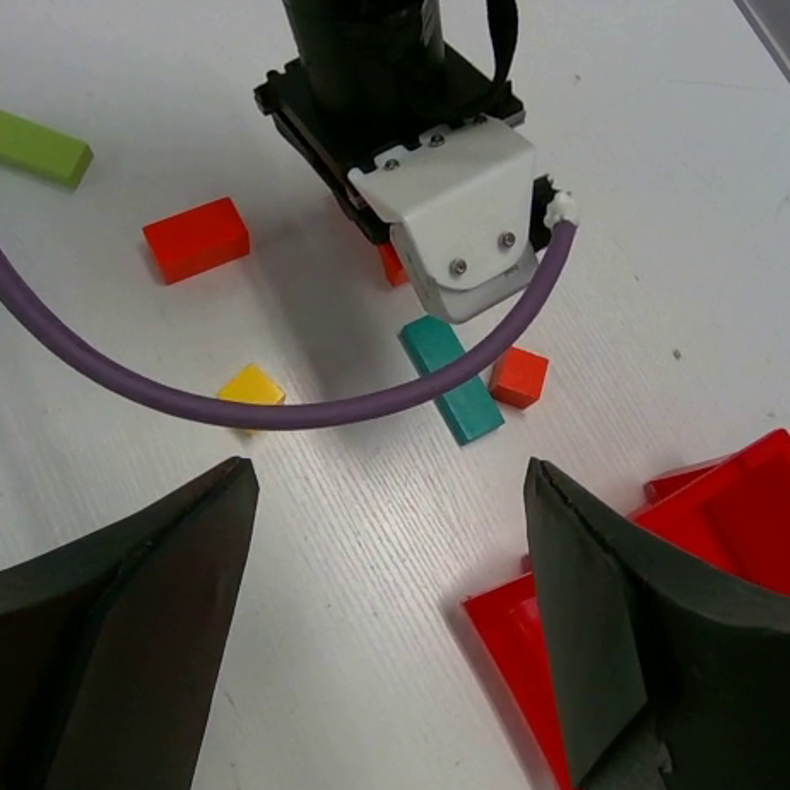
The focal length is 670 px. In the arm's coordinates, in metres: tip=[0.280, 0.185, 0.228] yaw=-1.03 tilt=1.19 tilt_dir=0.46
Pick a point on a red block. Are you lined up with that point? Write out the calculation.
Red block: pixel (195, 241)
Spot straight below the gripper: (319, 550)
Offset right in the image ≈ -0.076 m
Offset up in the image ≈ 0.155 m
Image right, in the arm's axes = (cos(yaw), sin(yaw)) = (cos(-1.03), sin(-1.03)) = (0.515, -0.857)
Image up, in the arm's axes = (-sin(yaw), cos(yaw)) = (0.857, 0.515)
Move = offset right × image right + offset up × image up = -0.076 × (0.515, -0.857) + 0.155 × (0.857, 0.515) = (0.094, 0.145) m
Target = tip + move = (0.280, 0.185) + (0.094, 0.145) = (0.374, 0.330) m
Distance to move = √(0.094² + 0.145²) = 0.173 m
Lined up (within 0.02 m)? 0.173 ≥ 0.02, so no
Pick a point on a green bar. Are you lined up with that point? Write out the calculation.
Green bar: pixel (16, 142)
Spot straight below the gripper: (319, 550)
Offset right in the image ≈ -0.177 m
Offset up in the image ≈ 0.210 m
Image right, in the arm's axes = (cos(yaw), sin(yaw)) = (cos(-1.03), sin(-1.03)) = (0.515, -0.857)
Image up, in the arm's axes = (-sin(yaw), cos(yaw)) = (0.857, 0.515)
Move = offset right × image right + offset up × image up = -0.177 × (0.515, -0.857) + 0.210 × (0.857, 0.515) = (0.089, 0.260) m
Target = tip + move = (0.280, 0.185) + (0.089, 0.260) = (0.369, 0.445) m
Distance to move = √(0.089² + 0.260²) = 0.275 m
Lined up (within 0.02 m)? 0.275 ≥ 0.02, so no
